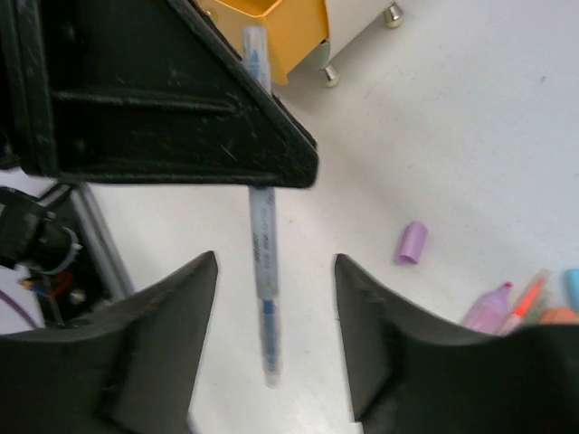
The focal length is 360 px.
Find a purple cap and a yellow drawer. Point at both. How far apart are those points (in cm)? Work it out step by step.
Purple cap: at (412, 241), depth ~ 34.9 cm
Yellow drawer: at (296, 23), depth ~ 33.2 cm
Offset in the image plane ~ 23.7 cm
Depth offset = 34.9 - 33.2 = 1.7 cm
Distance = sqrt(offset in the image plane**2 + depth offset**2) = sqrt(23.7**2 + 1.7**2) = 23.8 cm
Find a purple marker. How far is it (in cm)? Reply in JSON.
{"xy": [487, 314], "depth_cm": 31.1}
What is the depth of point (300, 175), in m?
0.12
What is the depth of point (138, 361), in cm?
7.3
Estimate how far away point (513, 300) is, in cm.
32.1
